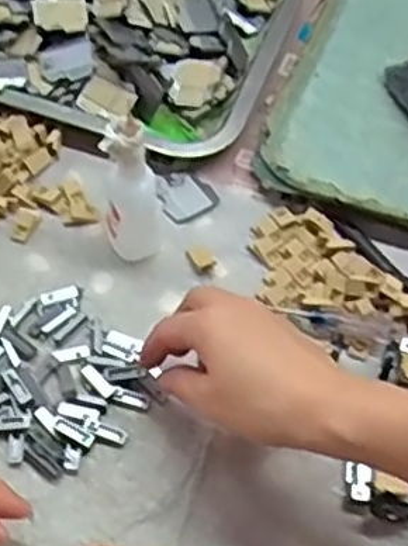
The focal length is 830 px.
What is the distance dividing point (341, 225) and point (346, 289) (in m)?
0.056

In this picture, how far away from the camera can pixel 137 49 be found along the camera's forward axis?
0.592 meters

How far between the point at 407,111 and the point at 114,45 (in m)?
0.213

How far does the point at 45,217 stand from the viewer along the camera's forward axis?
1.798 ft

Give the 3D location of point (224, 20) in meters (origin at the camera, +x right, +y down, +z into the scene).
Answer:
(0.015, -0.185, 0.616)

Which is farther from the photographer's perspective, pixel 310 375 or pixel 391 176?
pixel 391 176

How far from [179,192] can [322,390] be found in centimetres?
23.2

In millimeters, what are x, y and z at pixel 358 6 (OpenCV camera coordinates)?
(120, -209, 668)

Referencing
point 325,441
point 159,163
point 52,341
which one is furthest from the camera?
point 159,163

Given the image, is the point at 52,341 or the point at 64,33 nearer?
the point at 52,341

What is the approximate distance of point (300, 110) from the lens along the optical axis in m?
0.610

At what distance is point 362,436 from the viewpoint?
1.149 feet

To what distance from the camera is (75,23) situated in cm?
60.4

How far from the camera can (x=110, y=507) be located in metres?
0.441

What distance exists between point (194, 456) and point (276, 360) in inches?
3.88

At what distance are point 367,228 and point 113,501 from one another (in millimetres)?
242

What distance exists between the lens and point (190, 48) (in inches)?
23.81

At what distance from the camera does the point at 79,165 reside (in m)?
0.577

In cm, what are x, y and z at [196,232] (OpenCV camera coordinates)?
(-0.5, -2.6, 54.7)

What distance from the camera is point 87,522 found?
43.6cm

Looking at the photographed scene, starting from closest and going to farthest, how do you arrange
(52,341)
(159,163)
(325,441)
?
(325,441) < (52,341) < (159,163)

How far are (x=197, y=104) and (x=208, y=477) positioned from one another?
26.8 cm

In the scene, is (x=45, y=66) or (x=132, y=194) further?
(x=45, y=66)
